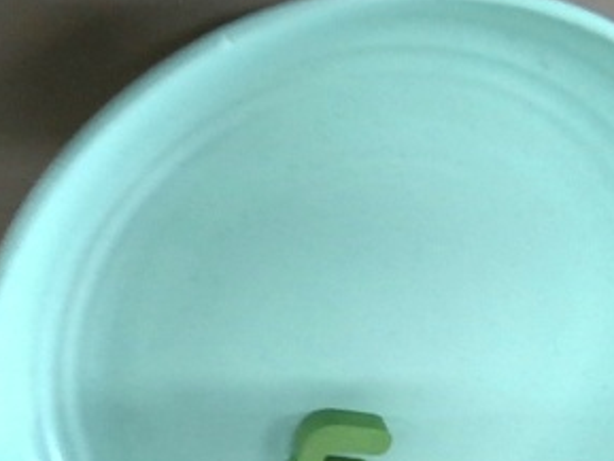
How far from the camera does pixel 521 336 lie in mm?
221

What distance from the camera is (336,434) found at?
0.695 ft

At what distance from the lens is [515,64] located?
19.1cm

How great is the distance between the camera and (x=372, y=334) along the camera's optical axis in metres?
0.21

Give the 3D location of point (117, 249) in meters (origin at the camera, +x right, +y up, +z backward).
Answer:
(-0.044, -0.005, -0.190)

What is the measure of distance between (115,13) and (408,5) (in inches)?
2.47

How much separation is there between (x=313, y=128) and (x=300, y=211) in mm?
20

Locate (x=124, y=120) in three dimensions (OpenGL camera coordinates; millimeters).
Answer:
(-36, 21, -162)

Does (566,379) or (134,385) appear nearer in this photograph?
(134,385)

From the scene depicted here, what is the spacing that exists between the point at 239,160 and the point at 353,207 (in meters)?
0.03

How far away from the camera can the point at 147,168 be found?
0.18 m

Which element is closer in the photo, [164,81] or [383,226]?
[164,81]

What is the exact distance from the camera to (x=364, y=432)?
8.39 inches

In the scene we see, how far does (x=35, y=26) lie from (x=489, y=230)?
11.7 cm

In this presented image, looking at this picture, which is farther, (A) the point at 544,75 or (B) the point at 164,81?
(A) the point at 544,75

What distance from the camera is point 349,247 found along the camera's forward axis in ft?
0.67

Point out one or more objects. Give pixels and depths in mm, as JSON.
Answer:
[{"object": "green plate", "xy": [536, 130], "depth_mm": 202}]

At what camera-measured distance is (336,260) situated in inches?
8.07
